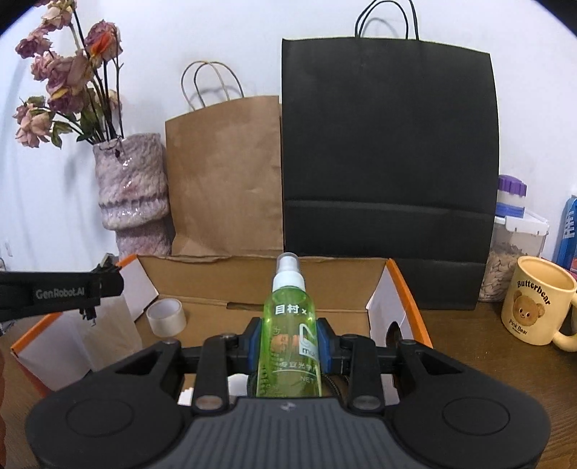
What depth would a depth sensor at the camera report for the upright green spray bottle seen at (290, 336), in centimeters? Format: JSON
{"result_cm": 12.1}
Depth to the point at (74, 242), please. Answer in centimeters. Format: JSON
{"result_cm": 60.4}
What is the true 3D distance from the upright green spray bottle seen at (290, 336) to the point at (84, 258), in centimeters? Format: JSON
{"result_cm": 77.5}
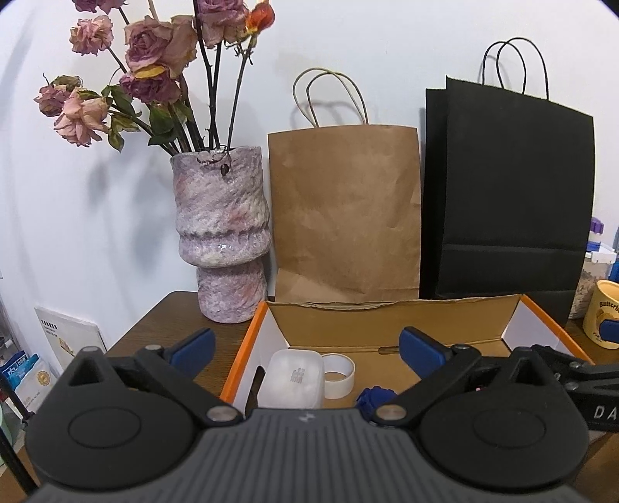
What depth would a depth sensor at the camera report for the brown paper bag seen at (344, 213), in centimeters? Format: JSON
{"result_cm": 36.6}
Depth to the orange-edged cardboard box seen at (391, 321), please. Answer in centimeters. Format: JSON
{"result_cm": 31.8}
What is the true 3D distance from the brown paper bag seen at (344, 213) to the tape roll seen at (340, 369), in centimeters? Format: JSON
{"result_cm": 19.2}
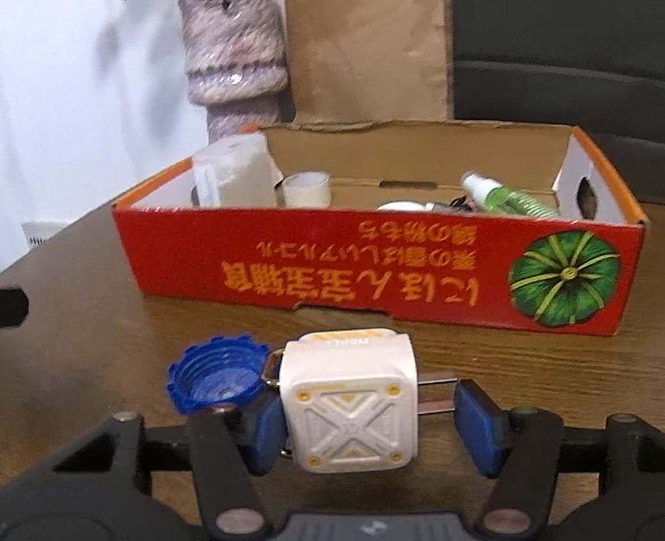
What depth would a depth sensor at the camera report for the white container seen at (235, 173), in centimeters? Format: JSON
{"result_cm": 32.8}
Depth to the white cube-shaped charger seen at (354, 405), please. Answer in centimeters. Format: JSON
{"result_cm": 12.3}
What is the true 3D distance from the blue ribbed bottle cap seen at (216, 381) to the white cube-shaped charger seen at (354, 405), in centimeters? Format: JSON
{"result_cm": 11.2}
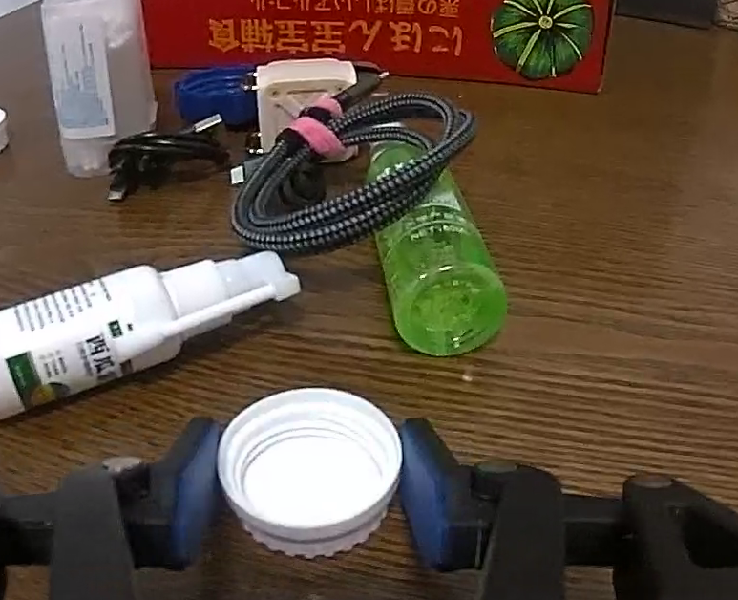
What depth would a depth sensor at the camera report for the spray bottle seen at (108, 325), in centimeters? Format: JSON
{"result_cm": 18.0}
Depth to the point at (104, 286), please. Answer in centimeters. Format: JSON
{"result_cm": 18.6}
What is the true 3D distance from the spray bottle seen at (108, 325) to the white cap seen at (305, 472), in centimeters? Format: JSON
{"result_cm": 7.5}
